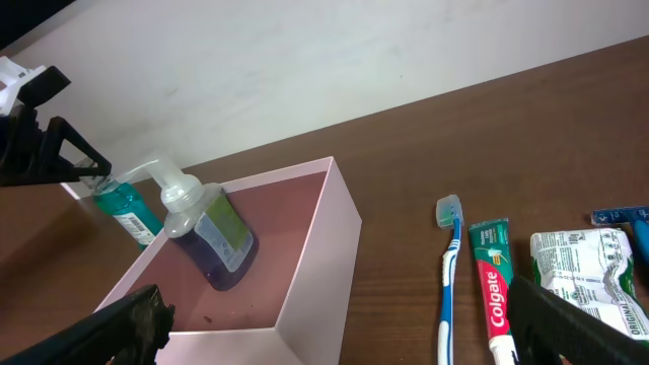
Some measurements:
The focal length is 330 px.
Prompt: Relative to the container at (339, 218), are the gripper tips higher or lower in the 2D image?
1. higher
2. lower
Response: 2

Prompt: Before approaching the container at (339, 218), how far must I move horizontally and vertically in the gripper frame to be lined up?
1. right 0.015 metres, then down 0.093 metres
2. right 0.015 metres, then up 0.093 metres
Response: 1

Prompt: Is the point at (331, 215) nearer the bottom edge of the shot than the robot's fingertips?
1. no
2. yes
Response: 1

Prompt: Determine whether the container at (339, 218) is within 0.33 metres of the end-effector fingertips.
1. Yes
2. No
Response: 1

